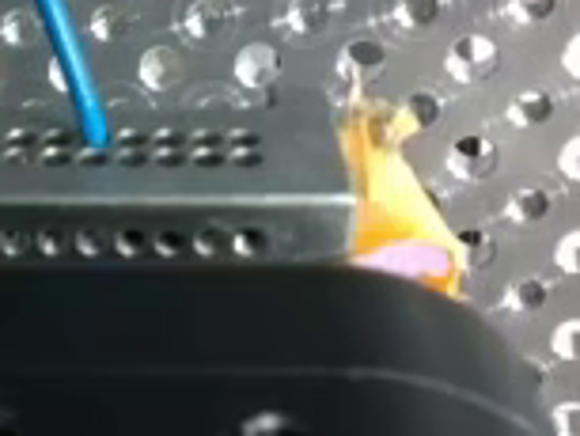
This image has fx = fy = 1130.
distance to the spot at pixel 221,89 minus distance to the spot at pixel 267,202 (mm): 113
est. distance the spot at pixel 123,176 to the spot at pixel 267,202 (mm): 16
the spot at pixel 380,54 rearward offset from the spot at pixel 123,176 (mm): 104
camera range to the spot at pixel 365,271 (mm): 95
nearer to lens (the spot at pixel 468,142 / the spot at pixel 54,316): spot at pixel 54,316
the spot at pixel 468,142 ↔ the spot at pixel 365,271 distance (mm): 143
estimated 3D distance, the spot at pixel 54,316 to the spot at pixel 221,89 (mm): 149
